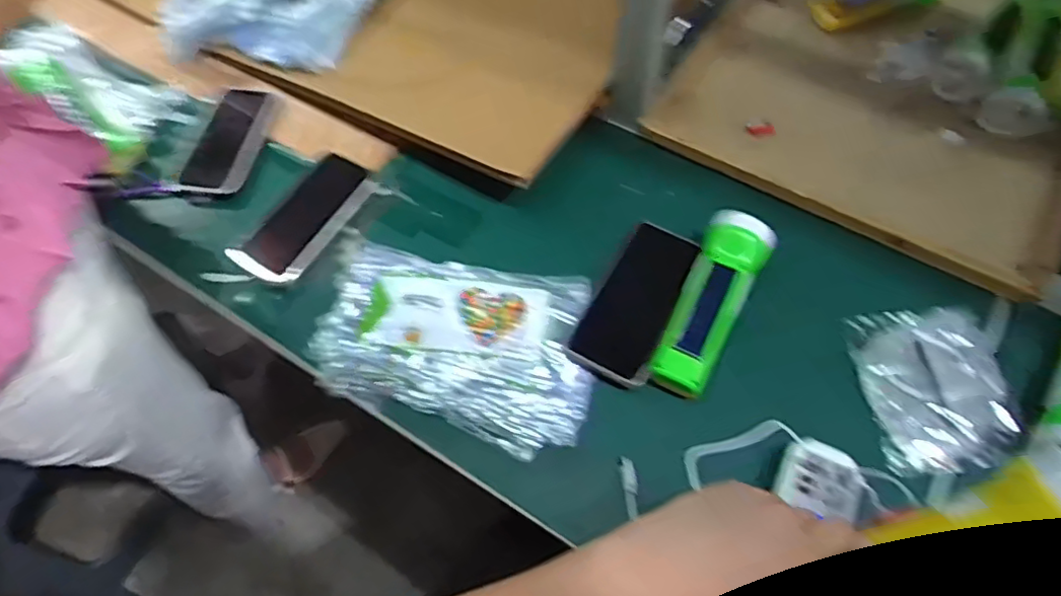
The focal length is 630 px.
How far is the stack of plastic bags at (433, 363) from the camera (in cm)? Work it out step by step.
Endpoints: (312, 335), (593, 385)
Physical size: about 25.6 cm
Apparent size = sqrt((593 - 312)^2 + (385 - 335)^2) = 285 px
Distance from the camera = focal length * physical size / apparent size = 630 * 25.6 / 285 = 56.6 cm
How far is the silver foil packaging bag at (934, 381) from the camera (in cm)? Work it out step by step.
Endpoints: (907, 310), (961, 474)
Physical size: about 14.3 cm
Apparent size = sqrt((961 - 907)^2 + (474 - 310)^2) = 173 px
Distance from the camera = focal length * physical size / apparent size = 630 * 14.3 / 173 = 52.1 cm
